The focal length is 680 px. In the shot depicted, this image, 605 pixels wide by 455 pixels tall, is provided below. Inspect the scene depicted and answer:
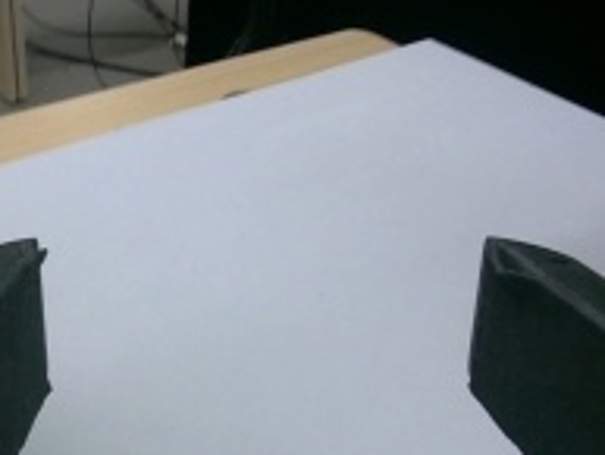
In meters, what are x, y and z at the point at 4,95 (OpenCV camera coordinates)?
(-0.855, -0.380, 1.860)

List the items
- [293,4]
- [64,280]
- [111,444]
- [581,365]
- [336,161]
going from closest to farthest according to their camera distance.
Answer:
[581,365] < [111,444] < [64,280] < [336,161] < [293,4]

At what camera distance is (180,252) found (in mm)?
418

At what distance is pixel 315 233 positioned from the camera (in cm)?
45.9

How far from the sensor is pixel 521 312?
0.309ft

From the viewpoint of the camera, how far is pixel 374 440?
335 millimetres

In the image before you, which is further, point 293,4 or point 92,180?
point 293,4

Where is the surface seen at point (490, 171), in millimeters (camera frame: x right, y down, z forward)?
(146, -45, 565)

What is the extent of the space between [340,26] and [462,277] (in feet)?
3.820

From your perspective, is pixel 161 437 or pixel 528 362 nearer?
pixel 528 362

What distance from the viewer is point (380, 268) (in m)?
0.441

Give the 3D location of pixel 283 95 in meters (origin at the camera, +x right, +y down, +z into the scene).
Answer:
(-0.019, -0.117, 0.612)

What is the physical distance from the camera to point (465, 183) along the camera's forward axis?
0.544m

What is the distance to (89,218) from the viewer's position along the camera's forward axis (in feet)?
1.401

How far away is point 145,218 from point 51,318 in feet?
0.349

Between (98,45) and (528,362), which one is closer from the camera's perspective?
(528,362)

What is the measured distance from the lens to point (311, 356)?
370 millimetres

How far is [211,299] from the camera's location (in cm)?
38.9

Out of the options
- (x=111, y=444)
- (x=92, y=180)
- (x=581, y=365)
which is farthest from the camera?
(x=92, y=180)

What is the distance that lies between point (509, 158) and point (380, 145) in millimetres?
107

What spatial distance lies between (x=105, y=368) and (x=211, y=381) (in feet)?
0.179

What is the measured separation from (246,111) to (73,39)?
1.834 meters

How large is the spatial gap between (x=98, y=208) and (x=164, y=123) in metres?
0.125
